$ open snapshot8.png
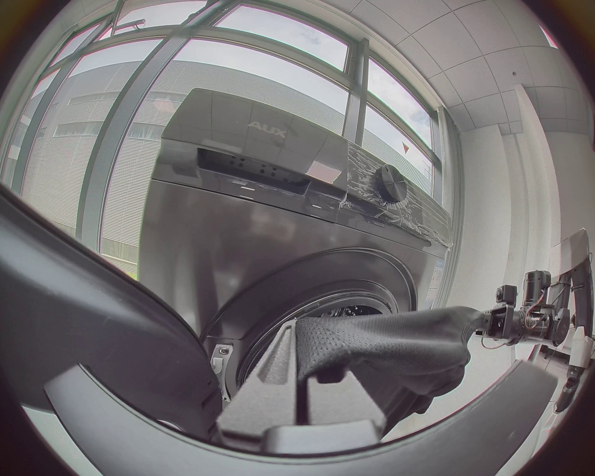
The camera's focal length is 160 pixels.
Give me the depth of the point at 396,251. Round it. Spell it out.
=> twenty-four centimetres
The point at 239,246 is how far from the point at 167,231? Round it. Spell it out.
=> eight centimetres
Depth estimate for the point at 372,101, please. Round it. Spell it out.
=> one hundred eight centimetres
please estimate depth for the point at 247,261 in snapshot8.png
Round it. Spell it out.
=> sixteen centimetres
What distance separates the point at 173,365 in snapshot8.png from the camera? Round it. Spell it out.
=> seven centimetres
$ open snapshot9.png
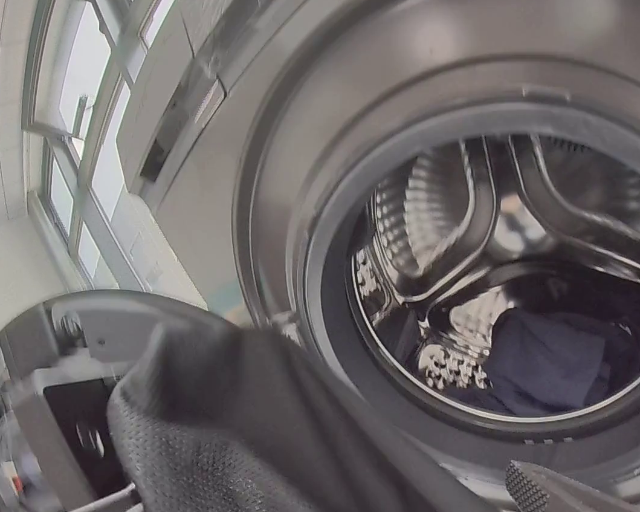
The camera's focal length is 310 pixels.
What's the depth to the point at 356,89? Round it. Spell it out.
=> eighteen centimetres
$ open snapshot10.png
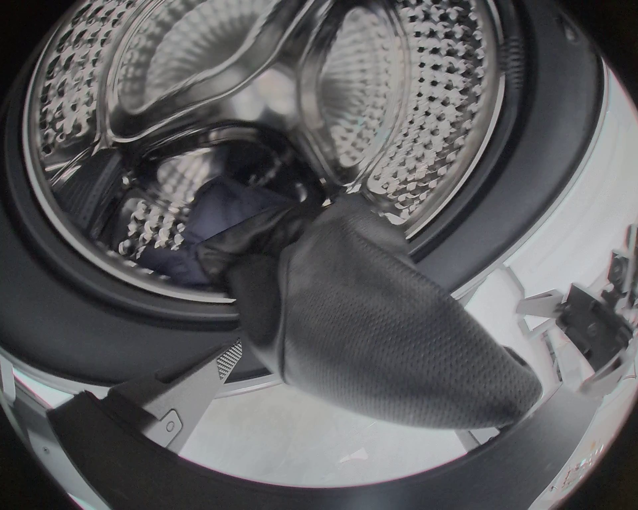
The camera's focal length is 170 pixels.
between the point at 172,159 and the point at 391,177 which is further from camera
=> the point at 391,177
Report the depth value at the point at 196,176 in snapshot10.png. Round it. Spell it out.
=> twenty-four centimetres
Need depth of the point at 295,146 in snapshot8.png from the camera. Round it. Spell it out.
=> sixteen centimetres
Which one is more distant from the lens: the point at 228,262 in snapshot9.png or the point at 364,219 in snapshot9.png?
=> the point at 228,262 in snapshot9.png
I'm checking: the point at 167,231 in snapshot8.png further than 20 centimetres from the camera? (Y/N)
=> N
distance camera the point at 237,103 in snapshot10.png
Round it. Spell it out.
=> seventeen centimetres
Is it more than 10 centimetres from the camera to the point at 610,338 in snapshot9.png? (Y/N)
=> Y
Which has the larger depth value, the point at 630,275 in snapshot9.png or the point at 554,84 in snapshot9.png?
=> the point at 630,275 in snapshot9.png
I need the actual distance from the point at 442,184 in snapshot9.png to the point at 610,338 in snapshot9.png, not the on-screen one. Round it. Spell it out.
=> thirty-one centimetres
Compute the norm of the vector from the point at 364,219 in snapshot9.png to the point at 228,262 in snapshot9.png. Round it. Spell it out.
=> fourteen centimetres
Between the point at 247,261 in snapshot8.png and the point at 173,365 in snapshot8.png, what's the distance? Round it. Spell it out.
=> eleven centimetres
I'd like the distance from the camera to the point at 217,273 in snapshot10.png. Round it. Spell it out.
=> eighteen centimetres
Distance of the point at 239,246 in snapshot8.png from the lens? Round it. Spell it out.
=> sixteen centimetres
